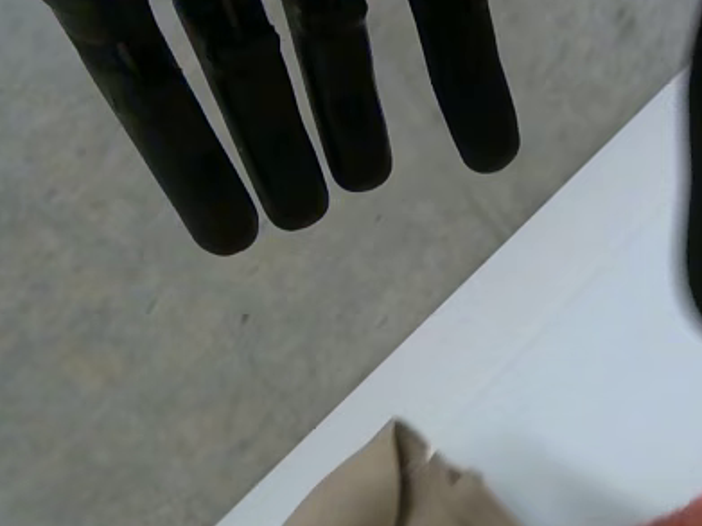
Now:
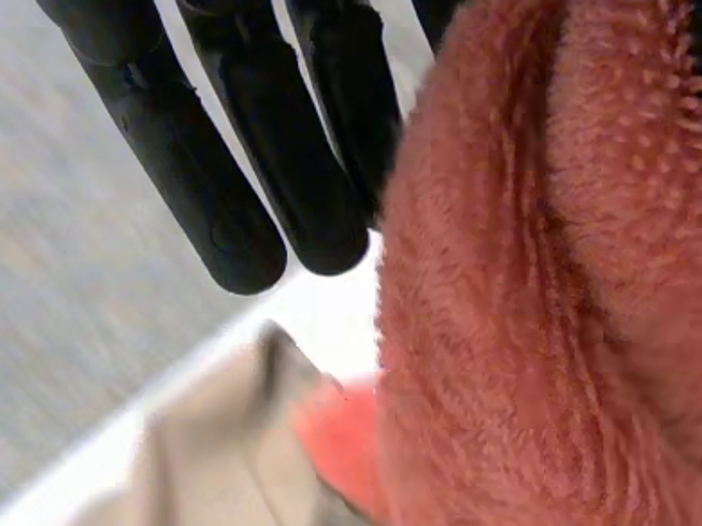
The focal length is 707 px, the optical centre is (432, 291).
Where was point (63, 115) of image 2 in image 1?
[131, 219]
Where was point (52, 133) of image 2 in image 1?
[120, 239]
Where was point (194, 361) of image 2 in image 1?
[281, 473]
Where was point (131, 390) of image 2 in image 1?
[214, 511]
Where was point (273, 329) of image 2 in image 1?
[401, 423]
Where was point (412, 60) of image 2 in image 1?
hidden
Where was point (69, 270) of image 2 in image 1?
[142, 384]
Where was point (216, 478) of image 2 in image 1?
out of view
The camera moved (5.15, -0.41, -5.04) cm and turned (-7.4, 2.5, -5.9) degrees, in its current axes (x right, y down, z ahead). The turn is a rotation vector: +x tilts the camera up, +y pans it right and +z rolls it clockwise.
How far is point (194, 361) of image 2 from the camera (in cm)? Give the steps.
Same point in image 1: (281, 473)
Lens distortion: small
Without the rotation = (281, 473) rotated by (7.4, -2.5, 5.9) degrees = (239, 362)
Disparity in x = 239 − 194 = 45 px
Pixels from centre = 239 − 432 = -193 px
Depth = (focal length × move right − pixels from centre × move ahead) / disparity = (707 × 5.15 − (-193) × (-5.04)) / 45 = (3641.05 − 972.72) / 45 = 2668.33 / 45 = 59.3 cm
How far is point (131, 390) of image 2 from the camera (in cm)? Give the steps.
Same point in image 1: (214, 511)
Lens distortion: small
Without the rotation = (214, 511) rotated by (7.4, -2.5, 5.9) degrees = (170, 392)
Disparity in x = 170 − 131 = 39 px
Pixels from centre = 170 − 432 = -262 px
Depth = (focal length × move right − pixels from centre × move ahead) / disparity = (707 × 5.15 − (-262) × (-5.04)) / 39 = (3641.05 − 1320.48) / 39 = 2320.57 / 39 = 59.5 cm
